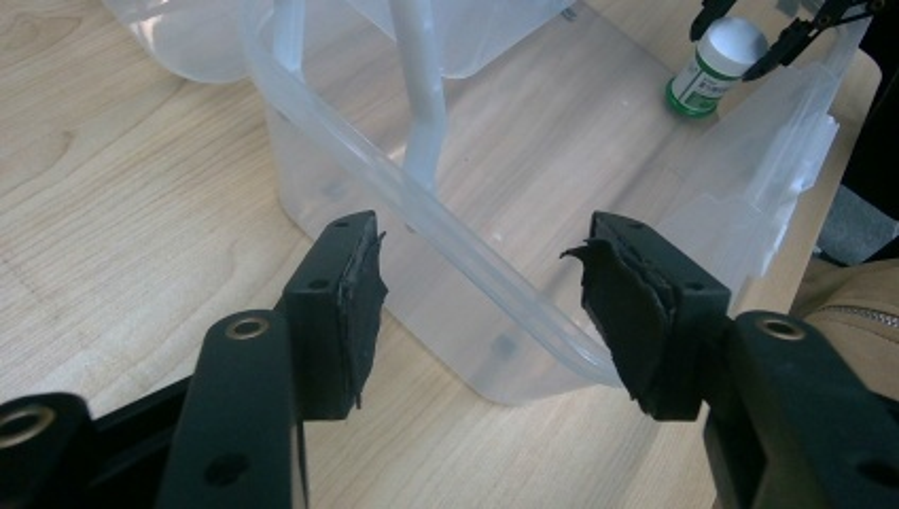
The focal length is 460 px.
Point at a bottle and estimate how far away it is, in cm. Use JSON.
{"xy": [713, 64], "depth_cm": 29.9}
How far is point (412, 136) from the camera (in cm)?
13.6
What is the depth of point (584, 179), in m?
0.294
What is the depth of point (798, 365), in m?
0.063
